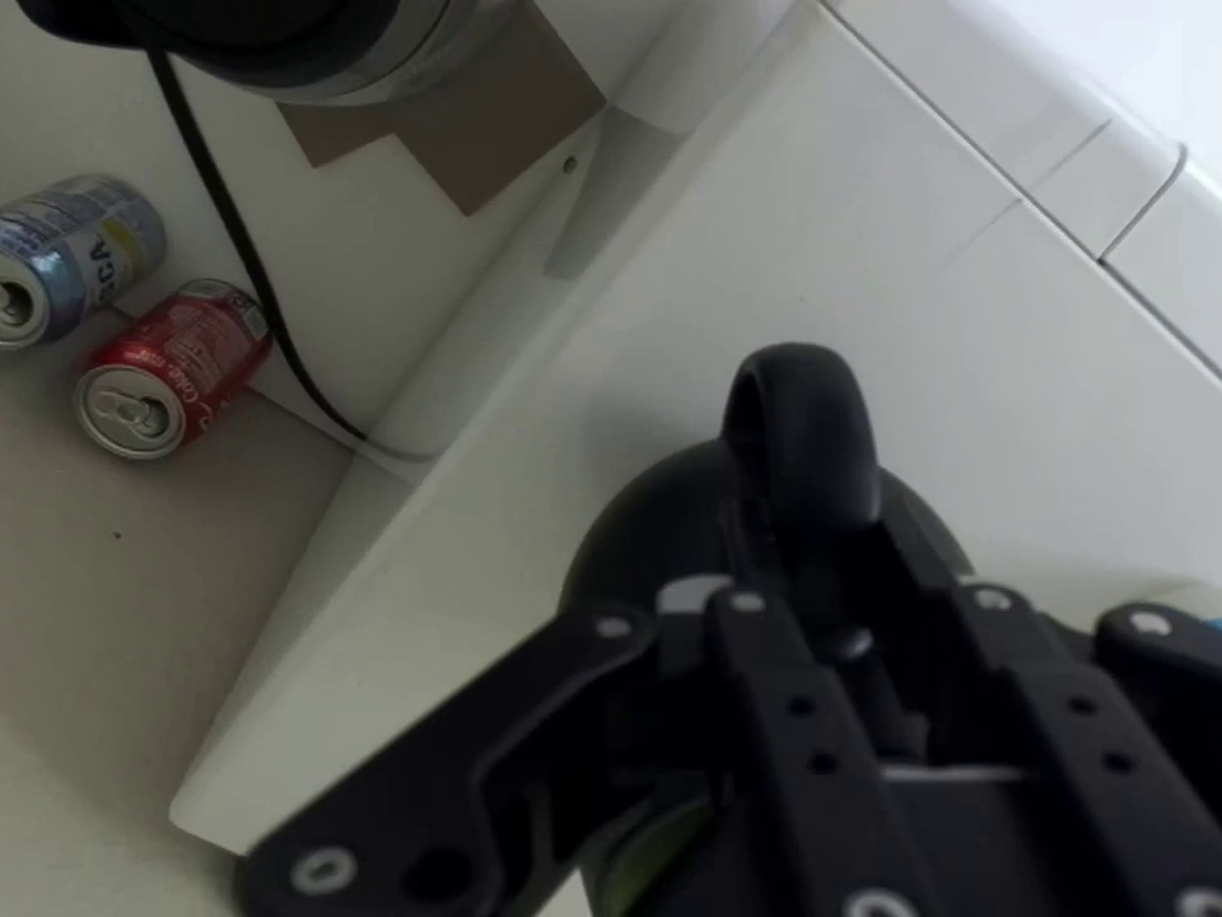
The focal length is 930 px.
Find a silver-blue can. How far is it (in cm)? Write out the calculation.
Pixel: (36, 265)
Endpoints: (24, 198), (77, 325)
Apparent span = sqrt((77 - 24)^2 + (325 - 198)^2) = 138 px
Physical span: about 6.9 cm
Depth = focal length * physical span / apparent span = 930 * 6.9 / 138 = 46.5 cm
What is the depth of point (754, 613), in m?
0.124
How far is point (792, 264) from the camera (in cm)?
24.5
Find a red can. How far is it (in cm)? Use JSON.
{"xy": [159, 383], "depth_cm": 47.4}
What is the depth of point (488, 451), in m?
0.272
